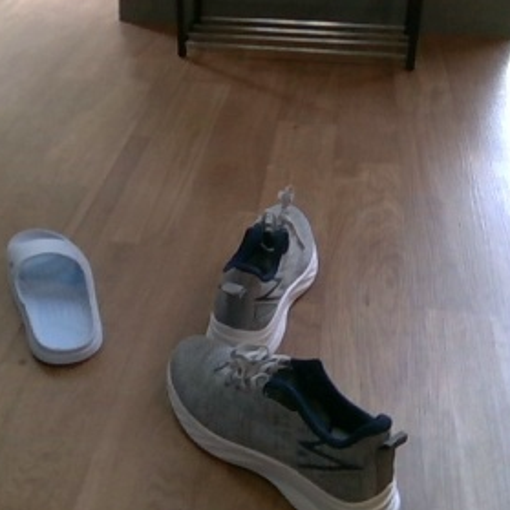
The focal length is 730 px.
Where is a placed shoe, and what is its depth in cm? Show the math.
Position in the image: (267, 412)
Edge pixels: (176, 347), (399, 498)
Size in pixels = √((399 − 176)² + (498 − 347)²) = 269 px
Physical size ≈ 24.7 cm
Distance = focal length × physical size / size in pixels = 730 × 24.7 / 269 = 67.0 cm
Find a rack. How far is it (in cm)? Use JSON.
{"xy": [393, 41], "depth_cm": 161.6}
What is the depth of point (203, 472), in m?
0.678
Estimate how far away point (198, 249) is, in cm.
97.3
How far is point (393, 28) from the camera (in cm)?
164.4
